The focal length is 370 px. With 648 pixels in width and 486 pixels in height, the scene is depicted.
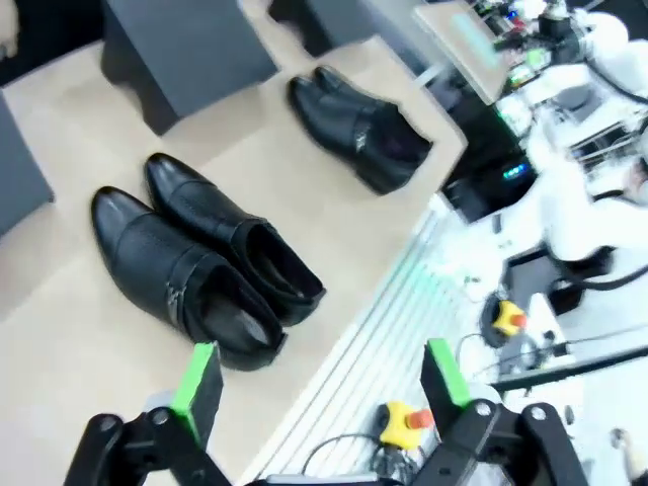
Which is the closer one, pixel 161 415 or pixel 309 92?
pixel 161 415

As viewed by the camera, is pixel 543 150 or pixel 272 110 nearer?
pixel 272 110

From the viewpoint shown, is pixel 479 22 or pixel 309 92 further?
pixel 479 22

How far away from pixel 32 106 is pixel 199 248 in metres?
0.324

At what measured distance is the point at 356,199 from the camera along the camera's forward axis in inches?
24.47

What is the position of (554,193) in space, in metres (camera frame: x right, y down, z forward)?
(0.493, -0.117, 0.671)

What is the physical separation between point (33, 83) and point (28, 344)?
1.145 feet

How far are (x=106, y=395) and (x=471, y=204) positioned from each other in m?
2.612

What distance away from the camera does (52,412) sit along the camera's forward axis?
0.902 ft

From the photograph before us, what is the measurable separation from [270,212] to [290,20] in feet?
1.470

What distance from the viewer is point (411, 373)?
748mm

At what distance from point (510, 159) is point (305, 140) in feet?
7.157

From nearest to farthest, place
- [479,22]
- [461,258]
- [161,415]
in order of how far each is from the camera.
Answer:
[161,415] → [461,258] → [479,22]

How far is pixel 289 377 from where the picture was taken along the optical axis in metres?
0.447

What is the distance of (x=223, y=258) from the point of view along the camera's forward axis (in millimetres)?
349

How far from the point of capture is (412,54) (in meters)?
2.584

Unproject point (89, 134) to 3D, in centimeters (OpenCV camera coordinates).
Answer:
(-30.3, -14.8, 39.3)

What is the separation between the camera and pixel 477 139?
1.771 m

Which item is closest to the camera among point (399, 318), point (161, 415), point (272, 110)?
point (161, 415)

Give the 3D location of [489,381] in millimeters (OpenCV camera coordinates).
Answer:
(460, 367, 900)

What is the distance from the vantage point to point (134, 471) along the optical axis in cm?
9.4

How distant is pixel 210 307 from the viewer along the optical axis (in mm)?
383

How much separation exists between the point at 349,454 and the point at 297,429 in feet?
0.398
